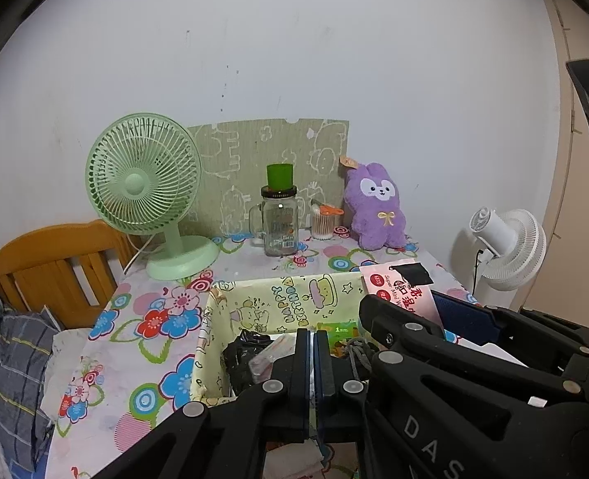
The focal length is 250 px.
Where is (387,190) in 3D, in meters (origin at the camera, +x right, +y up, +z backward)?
(0.215, 0.119, -0.561)

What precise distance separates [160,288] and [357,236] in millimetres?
464

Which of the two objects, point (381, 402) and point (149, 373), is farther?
point (149, 373)

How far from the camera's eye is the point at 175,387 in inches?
9.82

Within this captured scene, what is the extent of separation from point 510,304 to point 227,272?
4.699 ft

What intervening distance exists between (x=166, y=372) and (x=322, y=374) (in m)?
0.288

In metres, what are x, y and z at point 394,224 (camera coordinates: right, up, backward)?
(0.223, 0.038, -0.541)

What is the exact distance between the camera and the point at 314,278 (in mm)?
290

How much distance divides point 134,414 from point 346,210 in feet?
2.051

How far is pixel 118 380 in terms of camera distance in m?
0.244

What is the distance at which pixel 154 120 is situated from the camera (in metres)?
0.316

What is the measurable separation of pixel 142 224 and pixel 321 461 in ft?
1.406

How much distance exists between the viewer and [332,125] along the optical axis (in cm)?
57.1

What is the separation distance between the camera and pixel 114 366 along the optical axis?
264 mm

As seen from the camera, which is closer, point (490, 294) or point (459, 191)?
point (459, 191)

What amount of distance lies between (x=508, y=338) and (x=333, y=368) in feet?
0.310

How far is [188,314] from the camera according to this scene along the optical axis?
1.223 feet

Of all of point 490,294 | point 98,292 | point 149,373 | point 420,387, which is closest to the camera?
point 420,387

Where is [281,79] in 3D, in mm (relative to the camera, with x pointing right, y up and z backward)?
(-35, 374, -505)

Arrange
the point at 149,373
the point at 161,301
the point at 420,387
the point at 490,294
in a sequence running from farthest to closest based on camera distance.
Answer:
the point at 490,294 → the point at 161,301 → the point at 149,373 → the point at 420,387

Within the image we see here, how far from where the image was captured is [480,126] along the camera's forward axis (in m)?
0.608

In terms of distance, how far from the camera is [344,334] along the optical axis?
0.942ft

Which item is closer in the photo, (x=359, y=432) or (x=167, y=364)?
(x=359, y=432)
